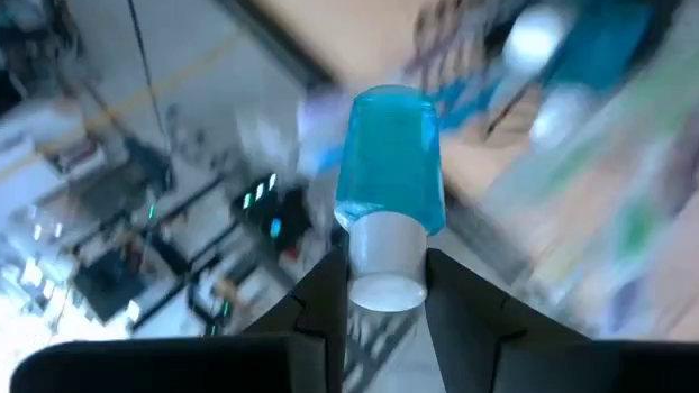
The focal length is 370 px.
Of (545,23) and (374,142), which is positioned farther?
(545,23)

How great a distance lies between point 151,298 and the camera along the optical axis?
2.709 m

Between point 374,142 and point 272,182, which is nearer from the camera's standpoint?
point 374,142

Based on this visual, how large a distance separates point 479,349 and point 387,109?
84 millimetres

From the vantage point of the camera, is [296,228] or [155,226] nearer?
[296,228]

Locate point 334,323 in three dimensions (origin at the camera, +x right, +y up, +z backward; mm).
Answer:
(-3, -23, -66)

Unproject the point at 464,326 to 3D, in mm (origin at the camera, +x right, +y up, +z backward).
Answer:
(23, -26, -73)

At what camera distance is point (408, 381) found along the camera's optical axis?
143.09 inches

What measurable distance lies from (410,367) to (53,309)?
3.204 m

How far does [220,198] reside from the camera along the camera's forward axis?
3281 mm

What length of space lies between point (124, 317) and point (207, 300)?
22.38 inches

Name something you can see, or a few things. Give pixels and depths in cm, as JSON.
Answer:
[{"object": "white cap", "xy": [388, 261], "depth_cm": 9.1}]

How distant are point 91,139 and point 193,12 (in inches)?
81.77

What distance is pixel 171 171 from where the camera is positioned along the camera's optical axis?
3.257 metres

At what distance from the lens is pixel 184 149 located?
10.906 feet

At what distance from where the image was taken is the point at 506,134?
1.037 feet

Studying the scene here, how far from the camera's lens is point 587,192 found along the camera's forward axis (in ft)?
0.982

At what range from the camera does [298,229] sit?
8.011ft
